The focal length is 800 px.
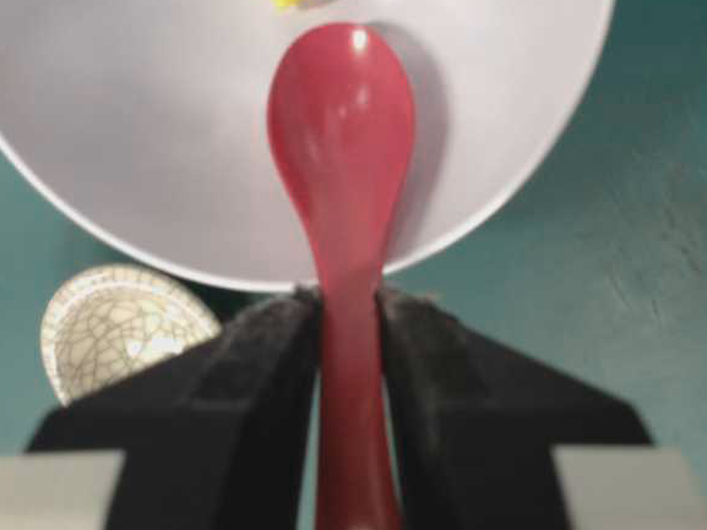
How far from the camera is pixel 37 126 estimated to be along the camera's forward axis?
20.3 cm

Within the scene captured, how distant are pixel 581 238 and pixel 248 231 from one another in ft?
0.38

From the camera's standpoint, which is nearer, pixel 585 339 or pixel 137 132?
pixel 137 132

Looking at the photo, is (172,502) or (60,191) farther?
(60,191)

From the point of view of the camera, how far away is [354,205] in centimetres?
17.4

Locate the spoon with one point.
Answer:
(344,138)

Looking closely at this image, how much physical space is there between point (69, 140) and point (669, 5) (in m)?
0.18

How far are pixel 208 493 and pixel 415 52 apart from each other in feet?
0.60

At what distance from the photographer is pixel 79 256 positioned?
28.7 centimetres

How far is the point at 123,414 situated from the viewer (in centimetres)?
8.5

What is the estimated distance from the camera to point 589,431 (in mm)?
81

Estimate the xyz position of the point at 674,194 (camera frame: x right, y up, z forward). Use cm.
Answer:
(10.5, 2.3, 25.9)

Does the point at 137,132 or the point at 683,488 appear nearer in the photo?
the point at 683,488

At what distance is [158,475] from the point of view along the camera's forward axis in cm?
7.5

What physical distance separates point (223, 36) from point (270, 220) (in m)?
0.06

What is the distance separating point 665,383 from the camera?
0.28 metres

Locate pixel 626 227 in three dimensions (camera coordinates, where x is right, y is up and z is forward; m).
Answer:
(0.091, 0.013, 0.264)

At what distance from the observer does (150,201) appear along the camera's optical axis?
0.21 m
